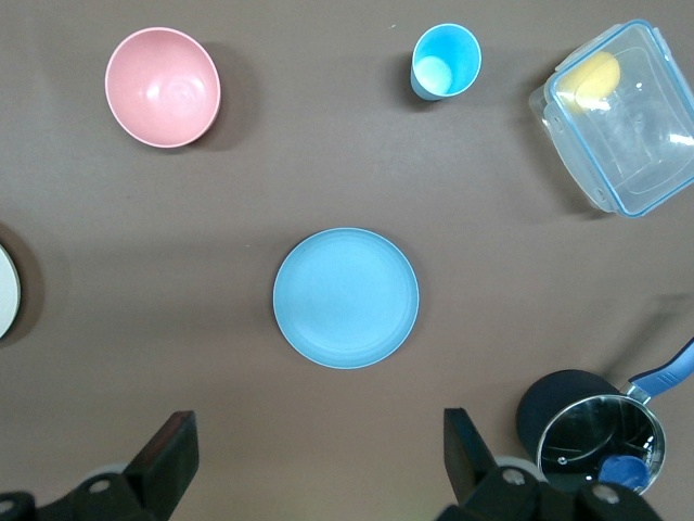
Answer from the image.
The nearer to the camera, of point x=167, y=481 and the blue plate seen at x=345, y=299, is point x=167, y=481.
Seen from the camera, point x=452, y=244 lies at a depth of 59 centimetres.
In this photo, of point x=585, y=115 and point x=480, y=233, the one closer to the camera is point x=585, y=115.
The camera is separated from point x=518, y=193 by 57 centimetres.
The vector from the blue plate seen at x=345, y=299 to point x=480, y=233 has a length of 21 centimetres.
